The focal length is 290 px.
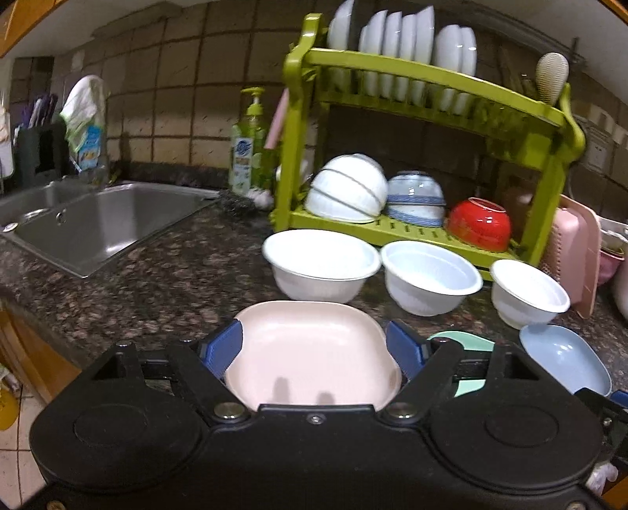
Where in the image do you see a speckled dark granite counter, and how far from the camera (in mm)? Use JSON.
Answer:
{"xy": [149, 271], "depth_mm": 334}

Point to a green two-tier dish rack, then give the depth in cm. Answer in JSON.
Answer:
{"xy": [432, 232], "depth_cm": 45.4}

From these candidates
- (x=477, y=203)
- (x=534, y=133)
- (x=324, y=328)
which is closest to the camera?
(x=324, y=328)

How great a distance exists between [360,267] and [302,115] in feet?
0.737

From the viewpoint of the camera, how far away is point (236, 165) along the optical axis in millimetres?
616

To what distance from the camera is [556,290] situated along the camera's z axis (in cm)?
30.6

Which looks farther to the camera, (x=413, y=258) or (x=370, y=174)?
(x=370, y=174)

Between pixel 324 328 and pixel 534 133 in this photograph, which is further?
pixel 534 133

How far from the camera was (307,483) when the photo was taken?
0.130 feet

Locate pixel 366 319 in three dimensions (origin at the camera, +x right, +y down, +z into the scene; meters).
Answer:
(0.046, 0.060, 0.267)

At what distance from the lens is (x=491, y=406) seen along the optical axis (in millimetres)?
53

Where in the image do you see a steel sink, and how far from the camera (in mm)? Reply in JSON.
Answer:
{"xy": [98, 232], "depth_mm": 660}

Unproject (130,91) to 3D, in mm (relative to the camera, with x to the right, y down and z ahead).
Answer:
(-583, -512, 669)

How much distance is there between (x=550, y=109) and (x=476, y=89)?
0.123m

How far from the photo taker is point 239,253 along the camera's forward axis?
1.354 ft

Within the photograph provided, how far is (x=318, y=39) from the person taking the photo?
1.124 feet

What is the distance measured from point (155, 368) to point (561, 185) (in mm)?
491

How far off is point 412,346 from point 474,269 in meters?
0.271

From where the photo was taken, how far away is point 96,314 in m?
0.242

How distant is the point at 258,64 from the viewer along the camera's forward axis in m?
0.594
